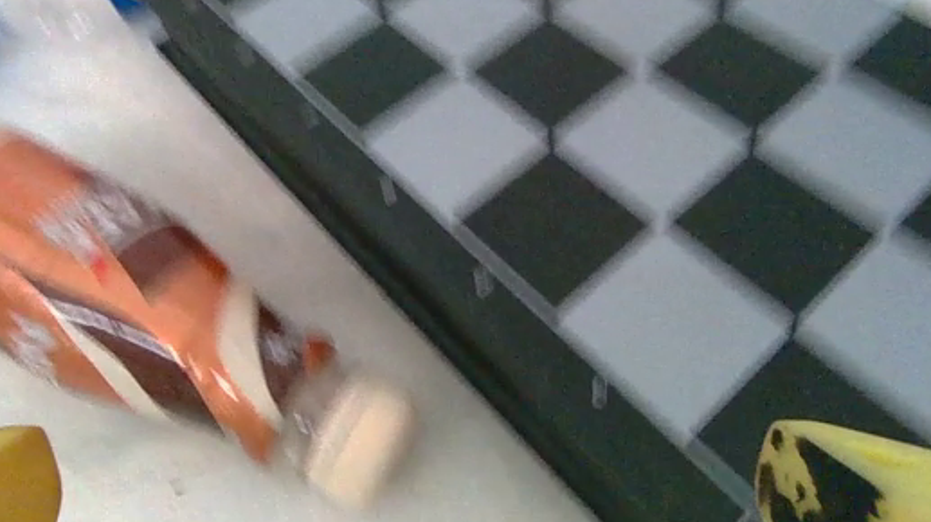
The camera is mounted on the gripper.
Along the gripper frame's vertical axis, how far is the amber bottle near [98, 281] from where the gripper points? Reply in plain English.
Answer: In the end effector's frame, the vertical correction needed to align with the amber bottle near [98, 281] is 28 mm down.
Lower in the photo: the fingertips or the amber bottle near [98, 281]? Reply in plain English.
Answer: The fingertips are lower in the photo.
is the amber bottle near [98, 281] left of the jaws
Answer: Yes
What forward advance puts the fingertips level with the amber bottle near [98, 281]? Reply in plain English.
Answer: Ignoring sideways offset, the amber bottle near [98, 281] is ahead of the fingertips along the gripper's pointing direction by 85 mm.
